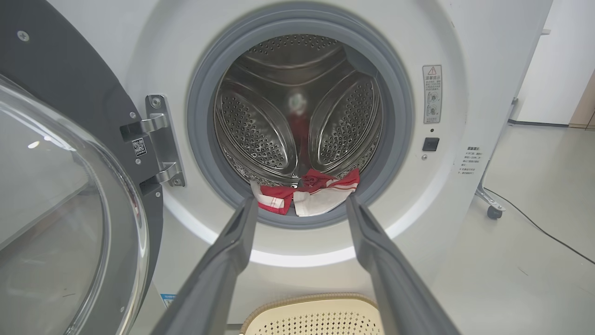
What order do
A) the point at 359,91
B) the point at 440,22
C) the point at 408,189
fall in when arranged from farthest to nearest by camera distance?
the point at 359,91 > the point at 408,189 > the point at 440,22

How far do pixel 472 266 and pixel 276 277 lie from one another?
735 millimetres

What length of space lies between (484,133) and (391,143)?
114mm

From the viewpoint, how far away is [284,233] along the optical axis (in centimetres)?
34.2

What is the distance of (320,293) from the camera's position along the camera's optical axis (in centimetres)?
39.2

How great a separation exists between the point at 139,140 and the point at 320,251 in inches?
11.53

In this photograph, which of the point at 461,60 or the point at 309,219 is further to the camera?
the point at 309,219

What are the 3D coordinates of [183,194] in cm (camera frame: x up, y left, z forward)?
(-5.0, 16.7, 33.3)

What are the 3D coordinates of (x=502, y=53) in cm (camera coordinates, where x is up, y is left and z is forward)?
(11.7, -22.5, 24.0)

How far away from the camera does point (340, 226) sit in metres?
0.35

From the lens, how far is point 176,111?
28.1 cm

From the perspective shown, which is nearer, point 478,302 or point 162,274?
point 162,274

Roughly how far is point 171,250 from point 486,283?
886 millimetres

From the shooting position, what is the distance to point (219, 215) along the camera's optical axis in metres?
0.35

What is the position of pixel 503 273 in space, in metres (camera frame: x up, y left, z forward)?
(-0.376, -0.687, 0.725)

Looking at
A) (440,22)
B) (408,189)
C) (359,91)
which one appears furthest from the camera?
(359,91)

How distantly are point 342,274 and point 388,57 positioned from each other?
326mm

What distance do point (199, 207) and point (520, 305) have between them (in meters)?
0.92

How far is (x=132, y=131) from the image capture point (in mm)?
239

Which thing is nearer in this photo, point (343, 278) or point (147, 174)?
point (147, 174)

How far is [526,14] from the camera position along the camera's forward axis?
22.7 centimetres

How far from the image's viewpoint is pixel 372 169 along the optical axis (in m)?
0.32

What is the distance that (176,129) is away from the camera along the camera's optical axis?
29.3cm
